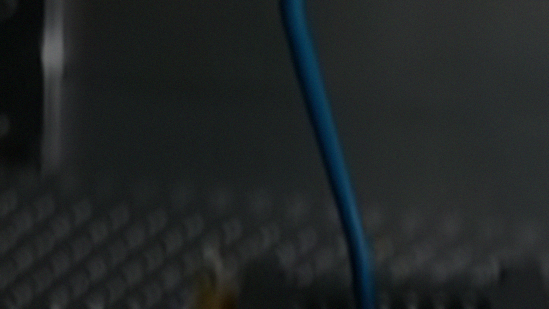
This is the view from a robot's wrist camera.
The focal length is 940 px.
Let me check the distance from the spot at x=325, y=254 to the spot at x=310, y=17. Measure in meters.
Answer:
about 0.121 metres
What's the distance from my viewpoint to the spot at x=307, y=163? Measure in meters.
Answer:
about 0.475 metres
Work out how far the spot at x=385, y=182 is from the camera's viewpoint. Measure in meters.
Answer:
about 0.469 metres
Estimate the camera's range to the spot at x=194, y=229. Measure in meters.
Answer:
about 0.495 metres
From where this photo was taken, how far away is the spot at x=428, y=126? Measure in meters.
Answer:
about 0.458 metres
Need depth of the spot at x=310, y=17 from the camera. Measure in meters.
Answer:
about 0.458 metres
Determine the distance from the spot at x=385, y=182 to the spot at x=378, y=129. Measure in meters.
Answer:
about 0.027 metres
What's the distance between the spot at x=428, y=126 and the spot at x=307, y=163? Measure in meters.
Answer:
about 0.065 metres
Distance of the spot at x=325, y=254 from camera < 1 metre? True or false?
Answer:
true
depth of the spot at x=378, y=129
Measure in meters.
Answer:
about 0.464 metres
